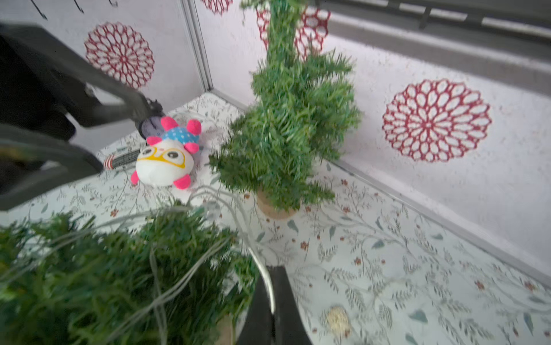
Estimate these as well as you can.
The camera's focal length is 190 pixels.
1. Has the tree at (98,283) got more than 5 centimeters of space between it and the camera?
Yes
2. When you look at this picture and think about how far things are from the camera, which would you say is nearer, pixel (438,82) or the plush toy at (166,161)?
Pixel (438,82)
3. If I'm looking through this camera, how far away is pixel (386,150)? (Unit: cm)
47.7 centimeters
4. Where along the depth axis is pixel (324,79), counting from the camera? (Unit: cm)
25.4 centimeters
5. Give me the direct distance from pixel (386,150) to the tree at (98,283). (Unit: cm)
54.0 centimeters
